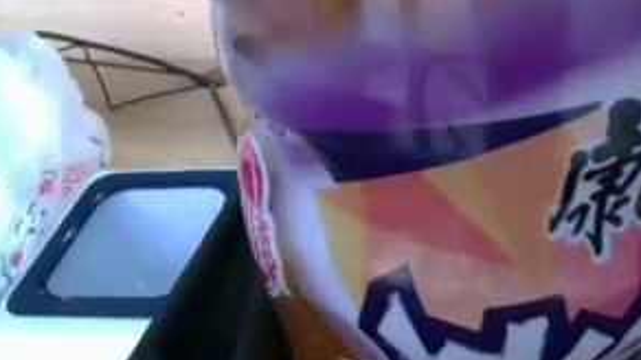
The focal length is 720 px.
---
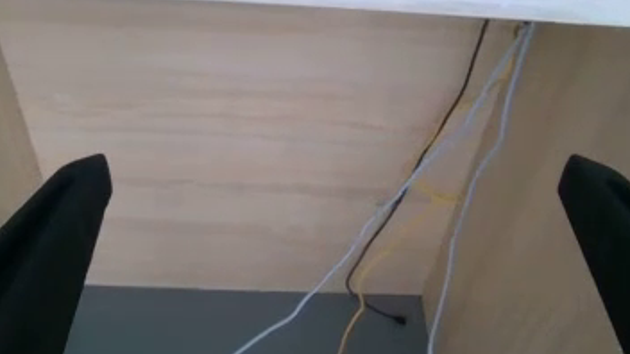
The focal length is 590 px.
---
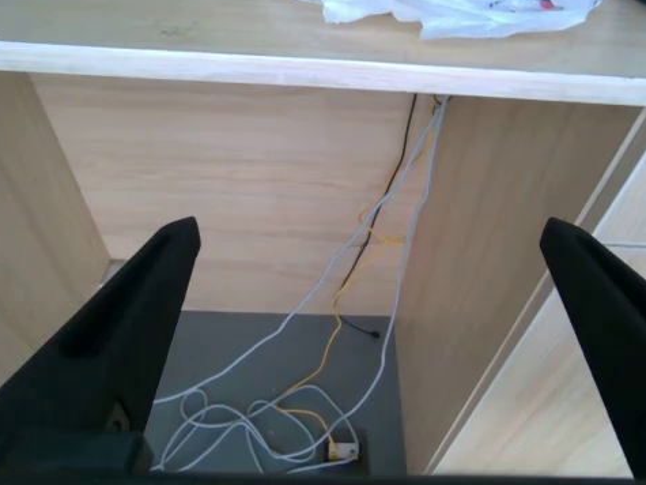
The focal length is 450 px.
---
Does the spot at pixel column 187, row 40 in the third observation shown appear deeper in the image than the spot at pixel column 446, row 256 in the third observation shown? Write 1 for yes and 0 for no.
0
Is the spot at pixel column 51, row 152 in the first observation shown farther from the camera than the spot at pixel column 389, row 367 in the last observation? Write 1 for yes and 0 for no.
0
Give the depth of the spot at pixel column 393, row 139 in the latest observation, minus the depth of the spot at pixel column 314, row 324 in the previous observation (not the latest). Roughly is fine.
-329 mm
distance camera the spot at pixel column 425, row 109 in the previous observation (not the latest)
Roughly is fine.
Around 943 mm
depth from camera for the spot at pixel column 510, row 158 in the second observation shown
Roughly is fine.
Around 869 mm
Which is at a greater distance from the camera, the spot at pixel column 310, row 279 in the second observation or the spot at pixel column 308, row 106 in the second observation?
The spot at pixel column 310, row 279 in the second observation
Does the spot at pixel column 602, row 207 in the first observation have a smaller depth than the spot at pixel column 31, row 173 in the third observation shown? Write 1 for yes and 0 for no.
1
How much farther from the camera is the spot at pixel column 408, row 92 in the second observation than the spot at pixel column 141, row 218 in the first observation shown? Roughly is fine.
574 mm
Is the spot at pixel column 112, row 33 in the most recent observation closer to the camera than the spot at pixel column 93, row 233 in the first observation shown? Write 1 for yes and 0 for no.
1
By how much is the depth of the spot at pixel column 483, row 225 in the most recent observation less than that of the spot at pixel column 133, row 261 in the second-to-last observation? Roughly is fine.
591 mm
